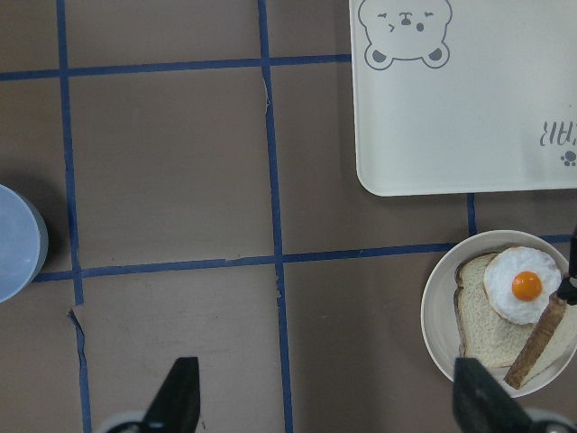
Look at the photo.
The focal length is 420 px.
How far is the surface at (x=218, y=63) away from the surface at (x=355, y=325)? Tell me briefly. A string stretched from the surface at (x=218, y=63) to the surface at (x=355, y=325) would measure 14.1 in.
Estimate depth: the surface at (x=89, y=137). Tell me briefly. Seen from the camera, the surface at (x=89, y=137) lies at a depth of 19.6 in.
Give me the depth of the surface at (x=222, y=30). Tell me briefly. In camera coordinates, the surface at (x=222, y=30) has a depth of 19.9 in.
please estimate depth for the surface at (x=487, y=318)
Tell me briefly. The estimated depth of the surface at (x=487, y=318) from the camera is 19.6 in.
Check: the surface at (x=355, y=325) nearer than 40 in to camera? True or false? True
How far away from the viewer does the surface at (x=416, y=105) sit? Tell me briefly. The camera sees the surface at (x=416, y=105) at a depth of 20.2 in.
